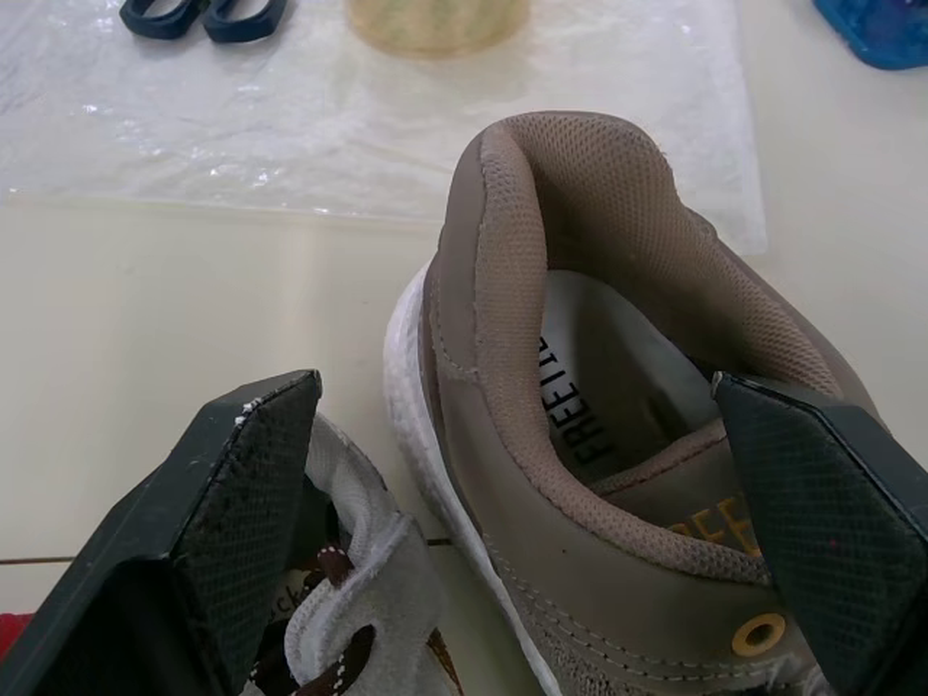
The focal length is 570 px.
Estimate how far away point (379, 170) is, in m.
0.241
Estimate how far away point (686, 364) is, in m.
0.130
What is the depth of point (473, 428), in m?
0.106
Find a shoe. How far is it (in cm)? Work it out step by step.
Position in the image: (574, 312)
Endpoints: (453, 533), (804, 320)
Apparent size = sqrt((804 - 453)^2 + (533 - 320)^2) = 411 px
Actual size: about 9.6 cm
Depth = focal length * actual size / apparent size = 570 * 9.6 / 411 = 13.3 cm
